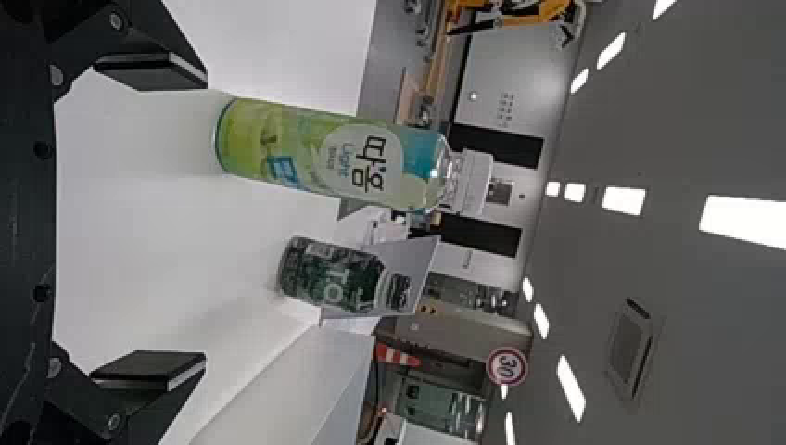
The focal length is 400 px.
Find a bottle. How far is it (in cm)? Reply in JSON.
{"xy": [377, 162], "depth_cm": 23.8}
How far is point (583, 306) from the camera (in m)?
5.323
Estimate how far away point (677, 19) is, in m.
4.435
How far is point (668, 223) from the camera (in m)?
3.605
